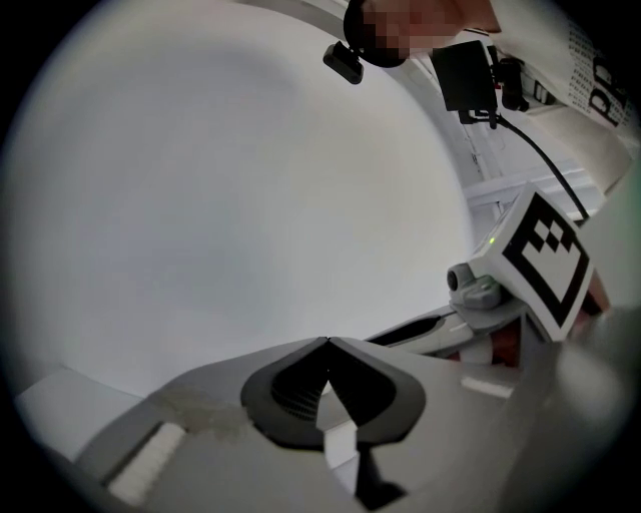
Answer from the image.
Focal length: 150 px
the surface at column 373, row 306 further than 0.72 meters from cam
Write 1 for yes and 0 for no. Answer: 0
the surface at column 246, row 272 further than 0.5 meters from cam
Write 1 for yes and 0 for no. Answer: 0
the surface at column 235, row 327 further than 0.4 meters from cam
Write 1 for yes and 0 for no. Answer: 0
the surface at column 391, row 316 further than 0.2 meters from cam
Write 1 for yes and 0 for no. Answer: 1
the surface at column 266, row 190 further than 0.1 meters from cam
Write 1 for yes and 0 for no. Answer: 1
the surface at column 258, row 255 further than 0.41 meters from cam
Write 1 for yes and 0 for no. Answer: 0
